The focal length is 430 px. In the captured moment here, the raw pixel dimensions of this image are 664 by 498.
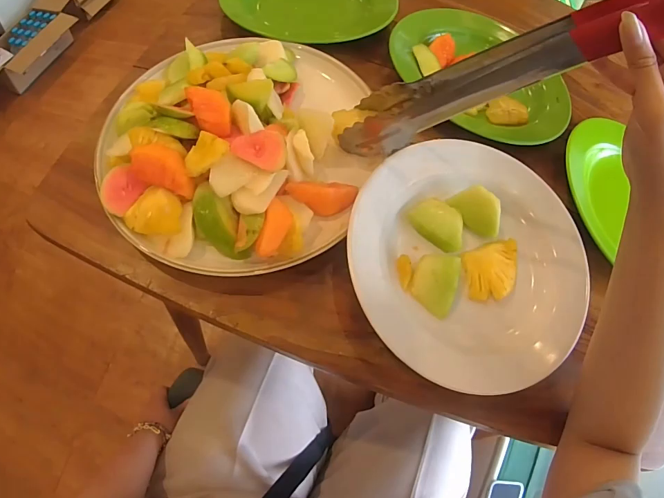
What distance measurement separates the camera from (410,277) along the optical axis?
329 millimetres

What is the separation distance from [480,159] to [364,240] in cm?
14.7

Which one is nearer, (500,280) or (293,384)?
(500,280)

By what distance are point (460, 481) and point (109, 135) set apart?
0.581 m

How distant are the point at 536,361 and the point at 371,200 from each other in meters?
0.181

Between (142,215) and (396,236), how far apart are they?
199mm

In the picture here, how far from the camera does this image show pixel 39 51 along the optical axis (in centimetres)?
122.7

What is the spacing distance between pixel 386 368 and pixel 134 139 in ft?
0.870

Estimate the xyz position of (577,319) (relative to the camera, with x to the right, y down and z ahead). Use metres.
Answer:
(0.206, 0.057, 0.309)

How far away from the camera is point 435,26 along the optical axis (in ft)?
1.456

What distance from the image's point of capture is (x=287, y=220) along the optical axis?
0.300 metres

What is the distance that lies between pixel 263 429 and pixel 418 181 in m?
0.322

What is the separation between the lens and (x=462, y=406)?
0.969ft

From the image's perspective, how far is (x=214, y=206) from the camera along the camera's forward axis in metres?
0.307

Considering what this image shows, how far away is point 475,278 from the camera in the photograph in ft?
1.098

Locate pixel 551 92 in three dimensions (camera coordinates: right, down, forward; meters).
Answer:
(0.265, -0.183, 0.433)

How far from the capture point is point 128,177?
31.2 cm

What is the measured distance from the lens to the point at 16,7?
4.477 feet

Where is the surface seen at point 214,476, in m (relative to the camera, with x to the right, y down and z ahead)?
(-0.124, 0.253, 0.411)
